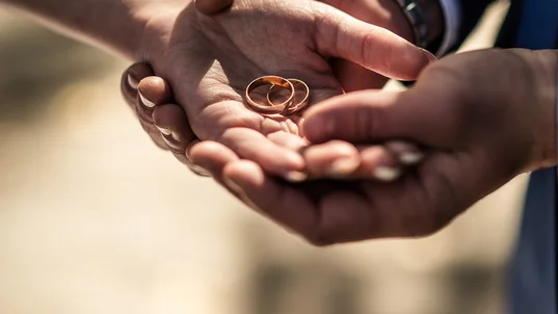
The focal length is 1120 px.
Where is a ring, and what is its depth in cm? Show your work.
Position in the image: (271, 106)
Edges: (244, 97), (294, 92)
Size in pixels = √((294 − 244)² + (97 − 92)²) = 50 px
Actual size ≈ 2.3 cm
Distance = focal length × actual size / size in pixels = 1120 × 2.3 / 50 = 51.5 cm
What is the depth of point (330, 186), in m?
0.459
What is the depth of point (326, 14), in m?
0.529
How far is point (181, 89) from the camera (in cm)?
52.5
